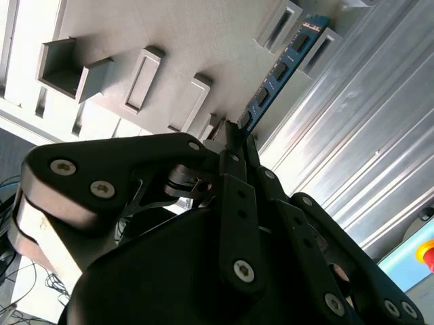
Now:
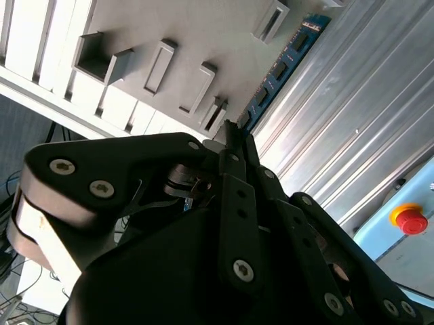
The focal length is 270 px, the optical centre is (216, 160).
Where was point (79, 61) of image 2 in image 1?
[43, 73]
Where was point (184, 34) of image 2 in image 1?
[172, 41]
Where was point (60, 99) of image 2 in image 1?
[31, 116]
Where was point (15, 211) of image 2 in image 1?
on the gripper
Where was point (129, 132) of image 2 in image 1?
hidden
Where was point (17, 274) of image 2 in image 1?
[12, 281]
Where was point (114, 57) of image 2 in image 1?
[85, 69]
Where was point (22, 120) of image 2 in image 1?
hidden
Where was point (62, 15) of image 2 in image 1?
[26, 18]
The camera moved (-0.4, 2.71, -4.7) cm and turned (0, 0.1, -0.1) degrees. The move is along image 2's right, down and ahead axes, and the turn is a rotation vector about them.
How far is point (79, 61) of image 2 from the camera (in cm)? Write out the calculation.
Same point in image 1: (43, 73)
Lens distortion: small
Corrected for the turn = (43, 73) rotated by (0, -0.1, 0.1) degrees = (42, 73)
Disparity in x = 42 - 79 = -37 px
Pixels from centre = 42 - 216 = -174 px
Depth = (focal length * move right - pixels from centre * move ahead) / disparity = (270 * (-0.4) - (-174) * (-4.7)) / (-37) = (-108 - 817.8) / (-37) = -925.8 / (-37) = 25.0 cm
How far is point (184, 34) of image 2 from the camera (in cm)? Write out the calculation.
Same point in image 1: (172, 41)
Lens distortion: small
Corrected for the turn = (172, 41) rotated by (0, -0.1, 0.1) degrees = (172, 41)
Disparity in x = 172 - 184 = -12 px
Pixels from centre = 172 - 216 = -44 px
Depth = (focal length * move right - pixels from centre * move ahead) / disparity = (270 * (-0.4) - (-44) * (-4.7)) / (-12) = (-108 - 206.8) / (-12) = -314.8 / (-12) = 26.2 cm
